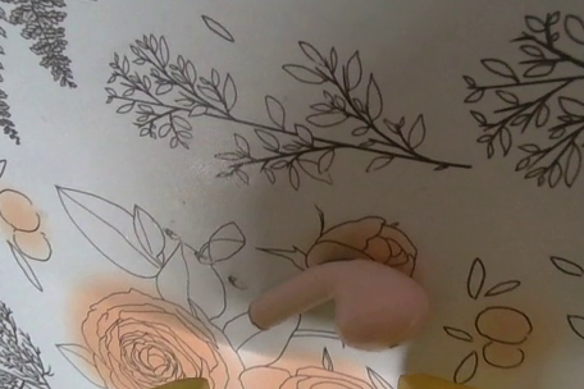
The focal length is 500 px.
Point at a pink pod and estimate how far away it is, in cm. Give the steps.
Location: (381, 305)
Opposite edges: (275, 287), (427, 317)
Apparent size = sqrt((427 - 275)^2 + (317 - 287)^2) = 155 px
Physical size: about 2.7 cm
Distance from the camera = focal length * physical size / apparent size = 500 * 2.7 / 155 = 8.7 cm
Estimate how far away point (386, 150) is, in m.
0.076
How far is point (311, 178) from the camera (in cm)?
8.2
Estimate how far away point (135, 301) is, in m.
0.107
